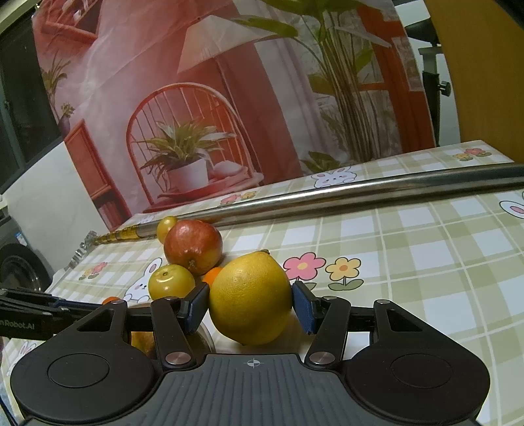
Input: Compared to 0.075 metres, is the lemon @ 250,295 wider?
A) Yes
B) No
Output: B
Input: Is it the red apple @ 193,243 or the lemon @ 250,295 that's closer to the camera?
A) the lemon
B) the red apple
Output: A
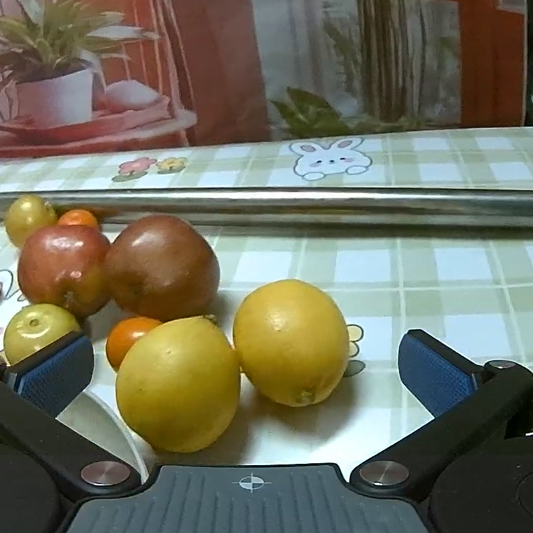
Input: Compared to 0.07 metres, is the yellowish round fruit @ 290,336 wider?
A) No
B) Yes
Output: A
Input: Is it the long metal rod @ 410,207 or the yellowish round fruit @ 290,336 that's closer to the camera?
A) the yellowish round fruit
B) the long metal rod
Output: A
